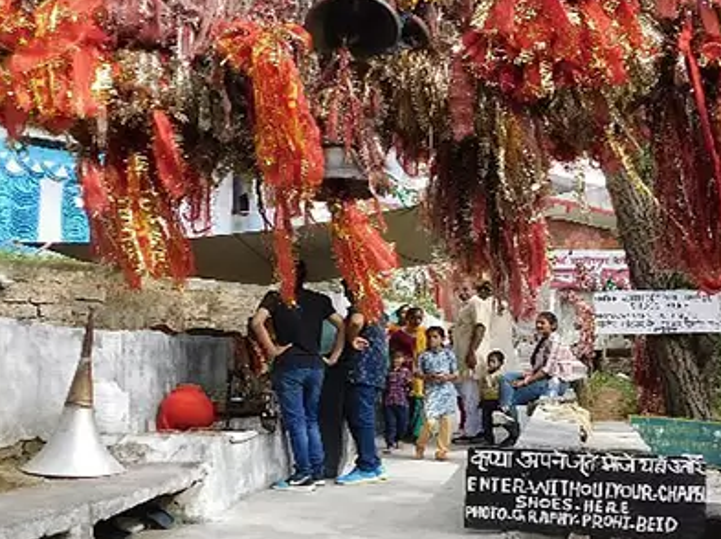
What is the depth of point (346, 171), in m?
3.14
